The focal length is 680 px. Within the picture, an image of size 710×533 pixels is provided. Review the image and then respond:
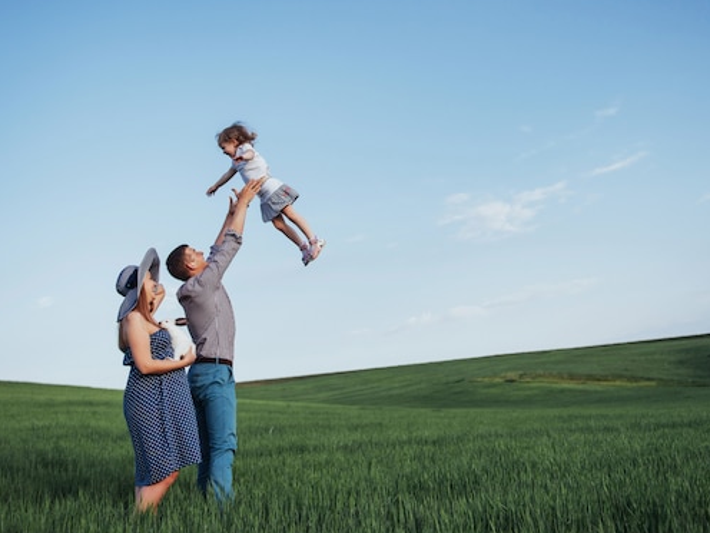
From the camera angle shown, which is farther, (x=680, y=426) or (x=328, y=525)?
(x=680, y=426)

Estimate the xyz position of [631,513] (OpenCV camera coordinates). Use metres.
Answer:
(1.61, 1.44, 4.06)

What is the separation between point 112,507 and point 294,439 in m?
8.13

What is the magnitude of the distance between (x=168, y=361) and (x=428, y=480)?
2.71m

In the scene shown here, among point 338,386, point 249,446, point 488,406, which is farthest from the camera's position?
point 338,386

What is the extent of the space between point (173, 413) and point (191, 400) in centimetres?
17

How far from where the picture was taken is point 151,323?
487cm

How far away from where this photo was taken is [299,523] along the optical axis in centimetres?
419

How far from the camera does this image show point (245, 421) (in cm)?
1974

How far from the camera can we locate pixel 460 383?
4793 cm

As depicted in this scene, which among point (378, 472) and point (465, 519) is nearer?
point (465, 519)

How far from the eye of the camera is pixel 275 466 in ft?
25.6

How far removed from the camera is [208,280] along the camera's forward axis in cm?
494

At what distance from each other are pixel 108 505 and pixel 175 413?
875mm

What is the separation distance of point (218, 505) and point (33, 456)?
5717 millimetres

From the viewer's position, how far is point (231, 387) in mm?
5078

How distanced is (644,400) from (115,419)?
24.8m

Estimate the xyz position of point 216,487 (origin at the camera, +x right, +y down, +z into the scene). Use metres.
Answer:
(-1.01, 1.62, 4.94)

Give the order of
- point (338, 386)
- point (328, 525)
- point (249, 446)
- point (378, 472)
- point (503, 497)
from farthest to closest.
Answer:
1. point (338, 386)
2. point (249, 446)
3. point (378, 472)
4. point (503, 497)
5. point (328, 525)

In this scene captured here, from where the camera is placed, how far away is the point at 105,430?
1493 centimetres

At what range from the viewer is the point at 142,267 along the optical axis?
15.5 feet

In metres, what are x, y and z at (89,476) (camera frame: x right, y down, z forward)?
(-2.82, 2.23, 7.10)

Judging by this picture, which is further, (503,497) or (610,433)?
(610,433)
